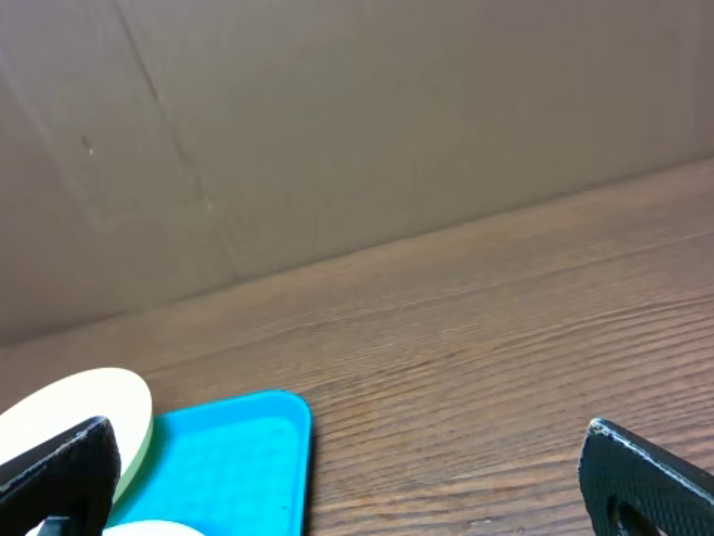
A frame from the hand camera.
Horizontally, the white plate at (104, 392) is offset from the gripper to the left.
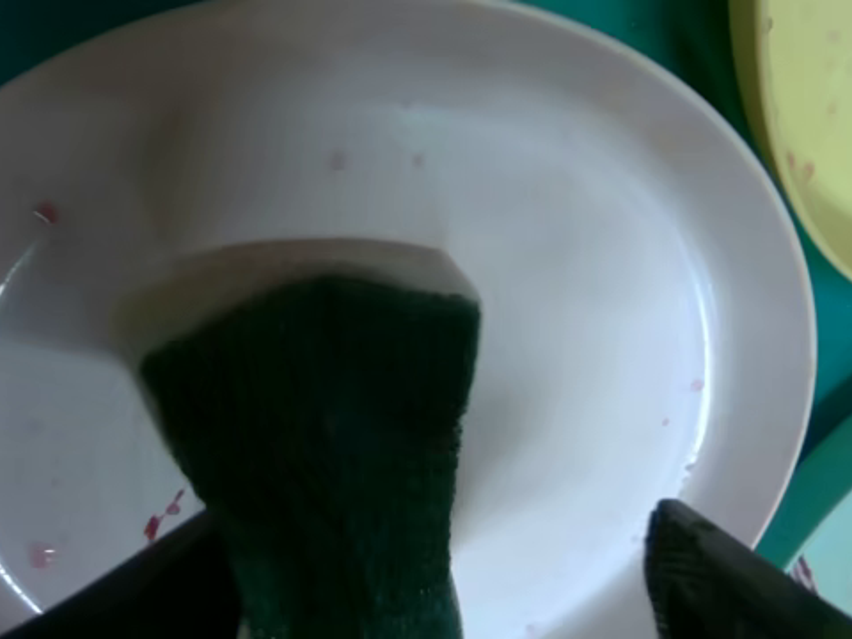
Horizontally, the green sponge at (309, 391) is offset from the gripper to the left.
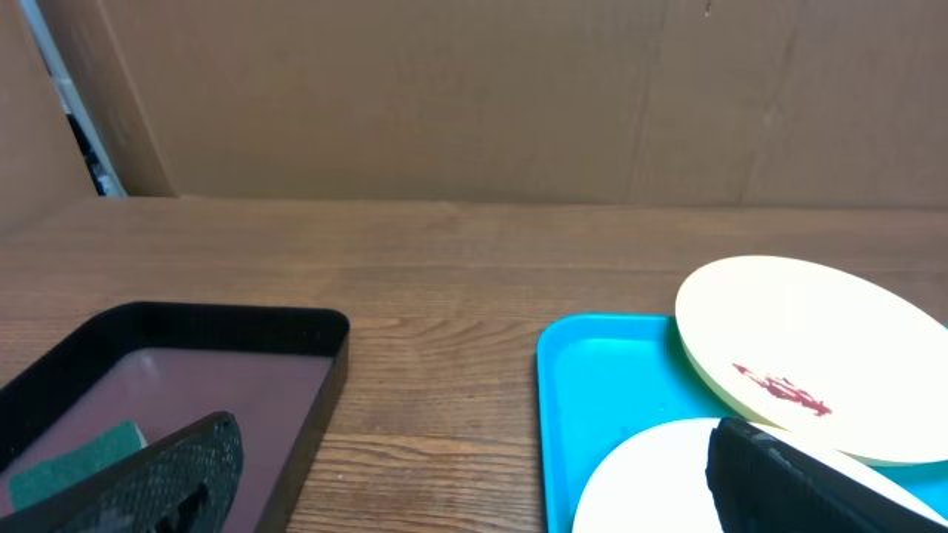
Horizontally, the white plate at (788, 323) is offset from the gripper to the right.
